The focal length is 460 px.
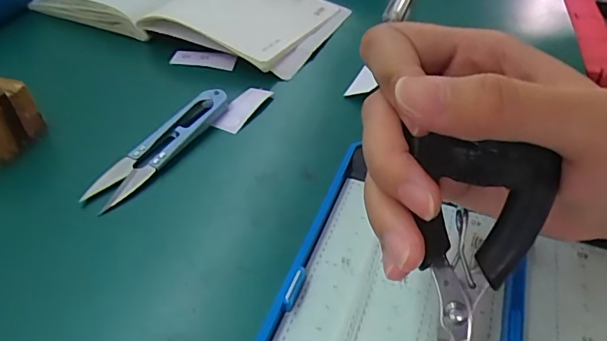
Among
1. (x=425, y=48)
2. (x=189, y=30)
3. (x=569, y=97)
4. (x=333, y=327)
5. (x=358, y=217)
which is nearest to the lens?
(x=569, y=97)

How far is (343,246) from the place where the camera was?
211mm

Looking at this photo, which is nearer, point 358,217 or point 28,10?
point 358,217

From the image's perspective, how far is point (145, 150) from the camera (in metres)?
0.256

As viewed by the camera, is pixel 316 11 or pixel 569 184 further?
pixel 316 11

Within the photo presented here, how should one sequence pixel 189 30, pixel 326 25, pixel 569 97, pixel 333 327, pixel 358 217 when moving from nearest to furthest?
pixel 569 97, pixel 333 327, pixel 358 217, pixel 189 30, pixel 326 25

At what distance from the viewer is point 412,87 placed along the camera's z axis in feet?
0.444

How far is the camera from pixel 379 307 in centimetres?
18.8

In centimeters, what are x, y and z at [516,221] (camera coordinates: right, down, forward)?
(6.9, 1.7, 15.0)

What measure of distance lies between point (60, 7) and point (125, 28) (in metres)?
0.068

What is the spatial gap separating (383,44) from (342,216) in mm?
94

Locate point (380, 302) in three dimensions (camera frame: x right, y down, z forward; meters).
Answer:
(0.032, 0.054, 0.190)

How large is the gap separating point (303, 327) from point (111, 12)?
291mm

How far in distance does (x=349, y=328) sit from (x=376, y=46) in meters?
0.107

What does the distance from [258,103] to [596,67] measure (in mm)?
232

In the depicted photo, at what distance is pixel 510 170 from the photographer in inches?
5.81

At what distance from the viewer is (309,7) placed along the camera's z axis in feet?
1.272

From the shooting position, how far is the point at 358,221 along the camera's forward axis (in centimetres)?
22.2

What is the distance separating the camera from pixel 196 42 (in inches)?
13.26

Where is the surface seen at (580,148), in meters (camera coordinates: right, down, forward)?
(0.078, -0.006, 0.129)

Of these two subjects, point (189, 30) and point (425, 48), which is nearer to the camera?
point (425, 48)

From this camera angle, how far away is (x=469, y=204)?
157mm
